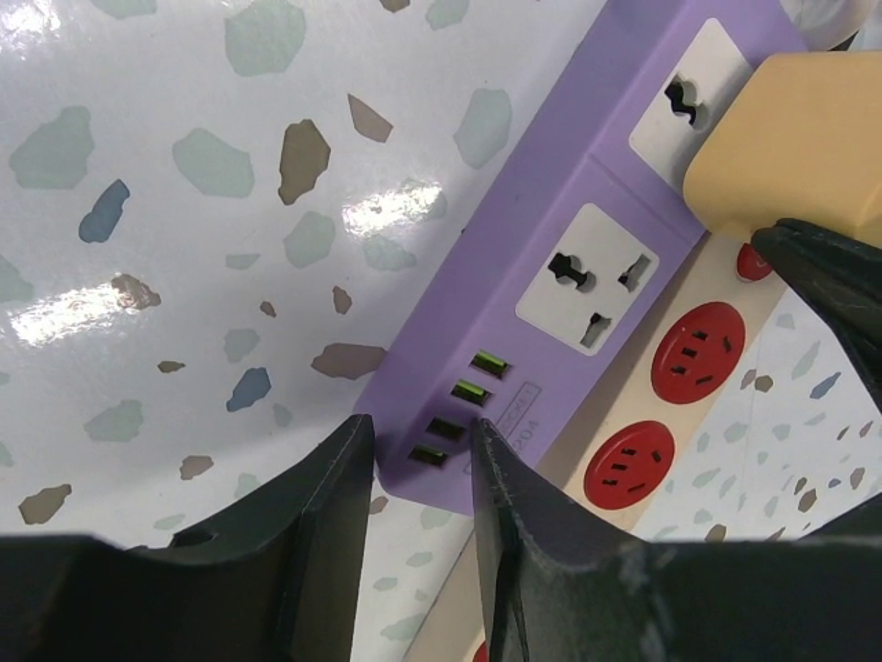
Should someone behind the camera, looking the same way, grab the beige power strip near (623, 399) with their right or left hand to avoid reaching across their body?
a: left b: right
b
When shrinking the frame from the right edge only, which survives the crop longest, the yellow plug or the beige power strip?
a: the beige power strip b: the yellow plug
a
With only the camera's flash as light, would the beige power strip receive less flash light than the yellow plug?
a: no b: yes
b
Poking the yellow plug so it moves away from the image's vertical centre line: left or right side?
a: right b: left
b
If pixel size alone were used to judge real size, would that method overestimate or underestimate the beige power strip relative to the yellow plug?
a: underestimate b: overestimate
a
